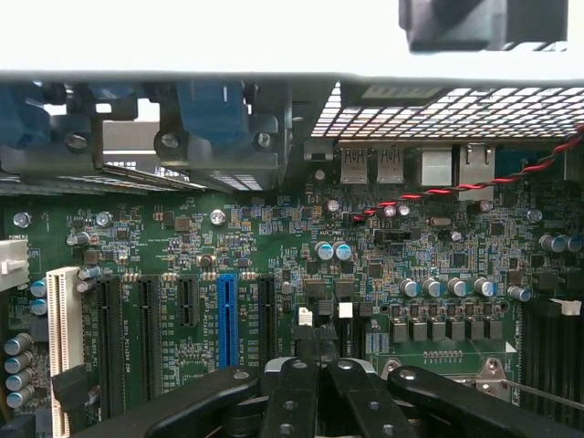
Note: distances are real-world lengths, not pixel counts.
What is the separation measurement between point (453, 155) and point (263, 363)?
14.2 centimetres

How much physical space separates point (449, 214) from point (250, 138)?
15.0cm

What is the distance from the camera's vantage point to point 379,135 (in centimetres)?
15.1

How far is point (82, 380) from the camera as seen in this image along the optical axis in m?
0.17

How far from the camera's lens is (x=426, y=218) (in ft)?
0.64

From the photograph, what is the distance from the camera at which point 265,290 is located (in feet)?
0.60

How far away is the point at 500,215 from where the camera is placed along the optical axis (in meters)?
0.20

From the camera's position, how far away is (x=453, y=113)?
0.12 m

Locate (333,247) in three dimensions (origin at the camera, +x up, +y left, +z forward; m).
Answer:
(-0.013, -0.022, 0.190)

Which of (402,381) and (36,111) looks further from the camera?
(402,381)

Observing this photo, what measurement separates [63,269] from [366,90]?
0.18 m

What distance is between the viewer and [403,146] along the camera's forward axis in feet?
0.54

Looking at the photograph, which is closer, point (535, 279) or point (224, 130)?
point (224, 130)

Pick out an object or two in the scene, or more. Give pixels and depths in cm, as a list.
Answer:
- board (274,246): 19.1 cm

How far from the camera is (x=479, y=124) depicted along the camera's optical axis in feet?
0.43

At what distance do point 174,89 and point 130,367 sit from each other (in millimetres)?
171

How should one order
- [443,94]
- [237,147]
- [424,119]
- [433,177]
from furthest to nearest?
[433,177], [424,119], [237,147], [443,94]

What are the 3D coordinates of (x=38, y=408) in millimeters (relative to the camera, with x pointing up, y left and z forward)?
(-98, 134, 189)
